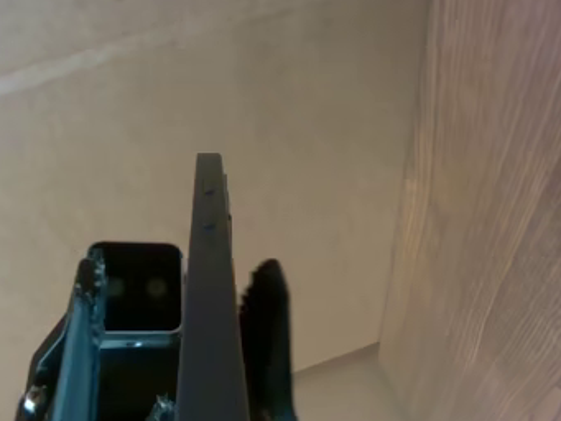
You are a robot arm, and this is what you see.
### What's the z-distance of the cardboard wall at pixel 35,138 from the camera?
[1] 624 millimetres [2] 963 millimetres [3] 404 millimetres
[3]

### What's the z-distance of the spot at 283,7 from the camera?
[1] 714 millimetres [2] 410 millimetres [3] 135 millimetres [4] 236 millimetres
[2]

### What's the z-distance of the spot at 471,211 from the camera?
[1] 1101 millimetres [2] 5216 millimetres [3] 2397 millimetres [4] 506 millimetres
[4]

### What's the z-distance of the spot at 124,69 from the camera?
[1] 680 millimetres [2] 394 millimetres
[2]

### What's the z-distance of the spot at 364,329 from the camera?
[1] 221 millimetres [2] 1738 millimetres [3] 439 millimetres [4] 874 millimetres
[4]

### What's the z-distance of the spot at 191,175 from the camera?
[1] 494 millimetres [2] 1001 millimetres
[1]

